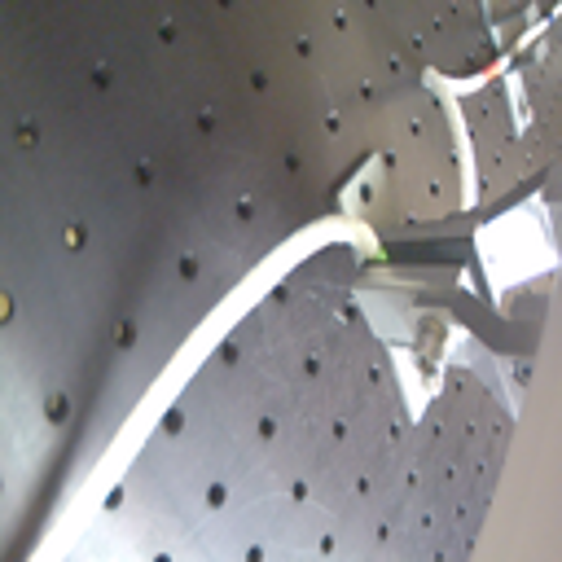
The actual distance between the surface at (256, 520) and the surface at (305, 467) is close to 2.3 cm.
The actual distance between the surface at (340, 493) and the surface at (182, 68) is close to 12.7 cm.
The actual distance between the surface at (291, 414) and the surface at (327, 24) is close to 11.2 cm.
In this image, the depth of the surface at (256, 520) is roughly 14.5 cm.
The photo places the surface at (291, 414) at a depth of 15.5 cm.
